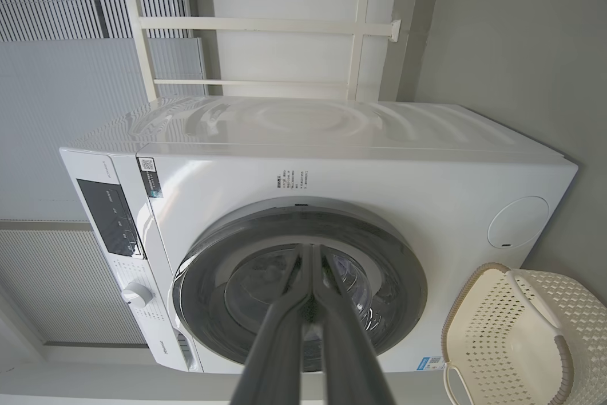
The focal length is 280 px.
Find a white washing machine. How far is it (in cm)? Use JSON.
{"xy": [221, 179], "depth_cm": 40.7}
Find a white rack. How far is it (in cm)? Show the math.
Position in the image: (356, 27)
Edge pixels: (137, 50), (361, 50)
Size in the image = 361 - 137 = 224 px
Physical size ≈ 77.3 cm
Depth = focal length * physical size / size in the image = 280 * 77.3 / 224 = 96.6 cm
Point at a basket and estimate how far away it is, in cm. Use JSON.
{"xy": [539, 348], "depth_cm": 49.6}
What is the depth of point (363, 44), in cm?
103.0
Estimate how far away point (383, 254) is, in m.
0.430
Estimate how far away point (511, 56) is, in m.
0.563
